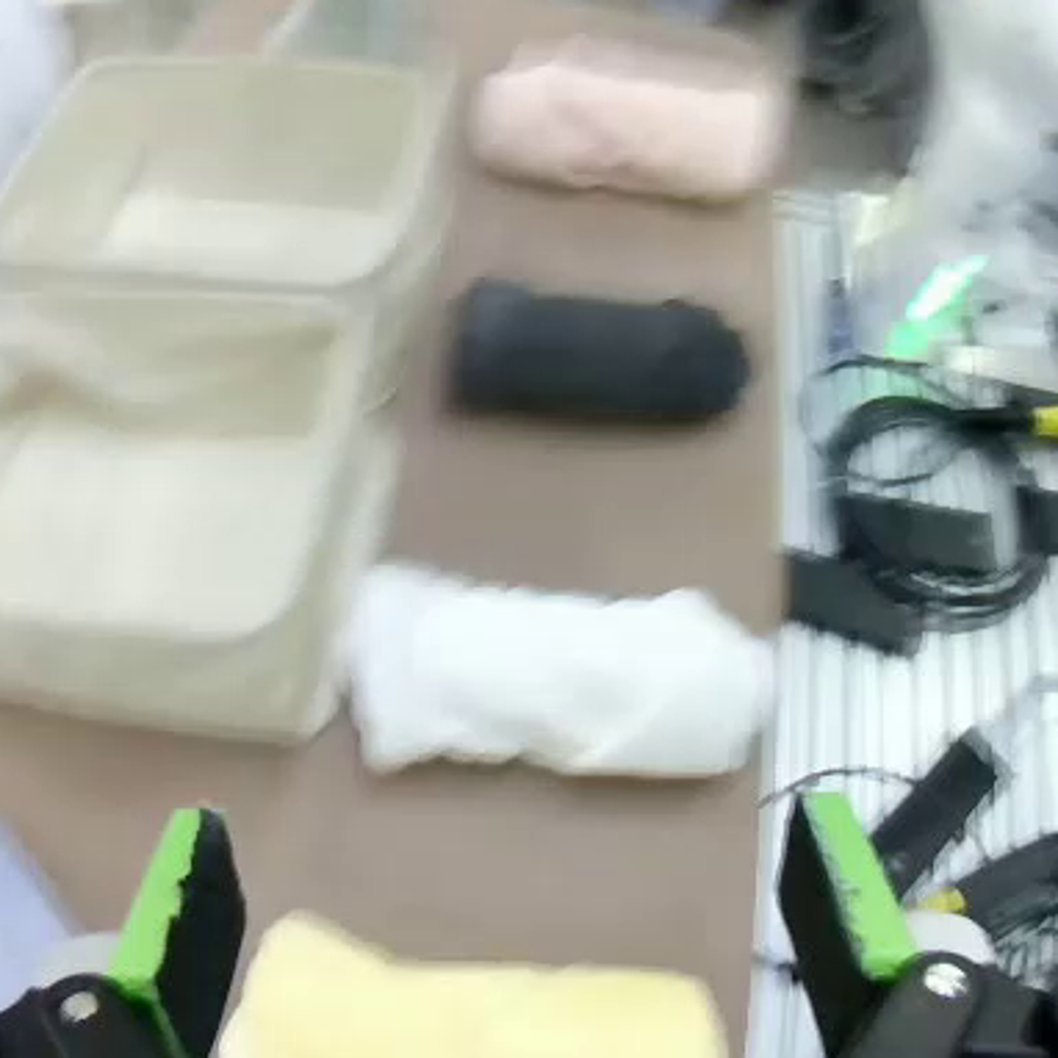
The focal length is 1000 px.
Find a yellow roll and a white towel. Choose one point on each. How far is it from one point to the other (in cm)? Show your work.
Yellow roll: pixel (353, 1042), depth ≈ 43.9 cm
White towel: pixel (574, 682), depth ≈ 52.2 cm
Gap across the image ≈ 19.9 cm
Depth gap = 52.2 - 43.9 = 8.3 cm
Straight-line distance = √(gap across the image² + depth gap²) = √(19.9² + 8.3²) = 21.6 cm
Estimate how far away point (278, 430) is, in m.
0.669
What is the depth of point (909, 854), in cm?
68.7
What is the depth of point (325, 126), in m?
0.729
